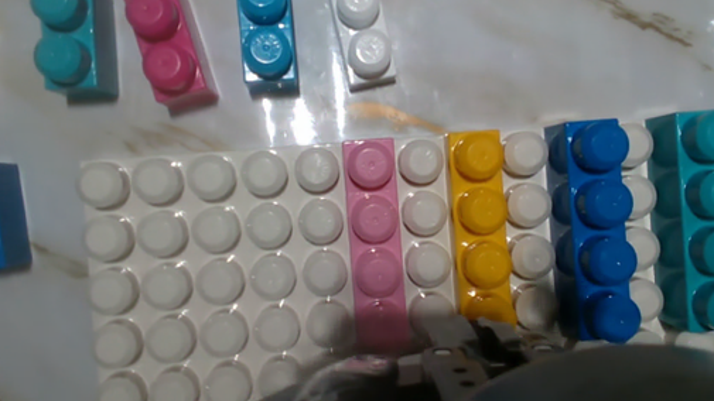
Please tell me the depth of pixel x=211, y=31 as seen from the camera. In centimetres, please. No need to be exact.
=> Maybe 42 centimetres.
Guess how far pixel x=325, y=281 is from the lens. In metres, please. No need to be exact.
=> 0.39 metres.
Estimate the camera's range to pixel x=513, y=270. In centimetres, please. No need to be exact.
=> Somewhere near 40 centimetres.
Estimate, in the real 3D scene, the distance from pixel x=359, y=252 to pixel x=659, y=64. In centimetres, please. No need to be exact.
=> approx 24 centimetres
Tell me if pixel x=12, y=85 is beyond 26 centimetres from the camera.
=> yes
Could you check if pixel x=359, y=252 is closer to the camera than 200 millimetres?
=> no
